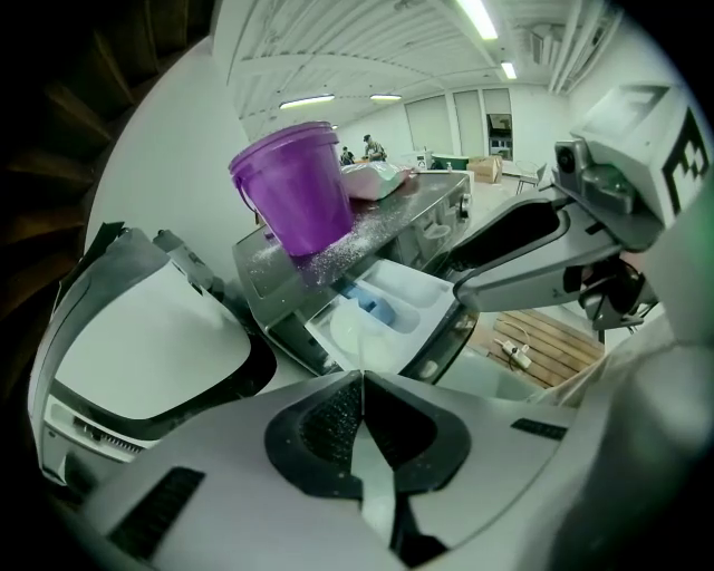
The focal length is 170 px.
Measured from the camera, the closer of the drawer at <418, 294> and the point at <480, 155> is the drawer at <418, 294>.
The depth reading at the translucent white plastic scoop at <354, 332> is 189 millimetres.
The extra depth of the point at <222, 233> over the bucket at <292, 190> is 939 millimetres.
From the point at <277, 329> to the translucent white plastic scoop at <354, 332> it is 87 millimetres.
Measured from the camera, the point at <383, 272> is 254 millimetres away.
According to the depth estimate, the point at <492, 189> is 2846 millimetres from the camera.
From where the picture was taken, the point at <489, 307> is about 92 millimetres away.
